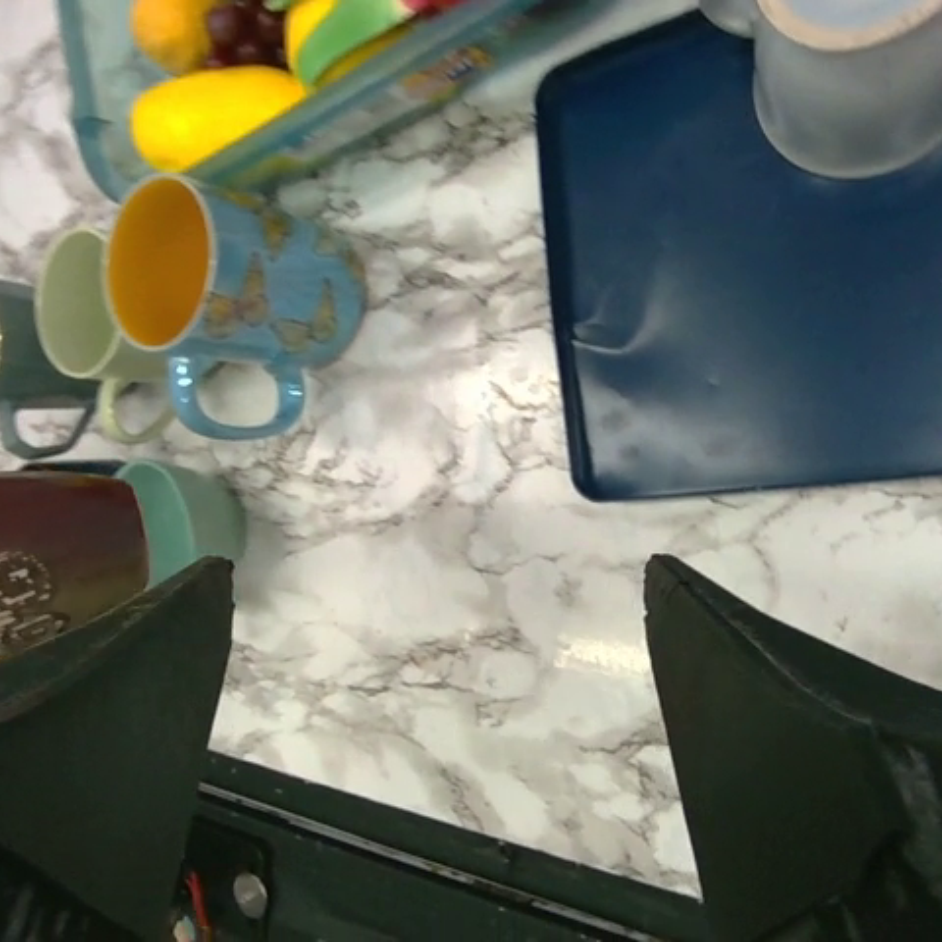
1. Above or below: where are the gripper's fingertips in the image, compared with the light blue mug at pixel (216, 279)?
below
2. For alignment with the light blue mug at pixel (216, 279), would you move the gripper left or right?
left
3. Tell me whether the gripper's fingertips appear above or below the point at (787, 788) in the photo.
above
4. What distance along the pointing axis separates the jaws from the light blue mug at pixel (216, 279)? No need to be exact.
22 centimeters
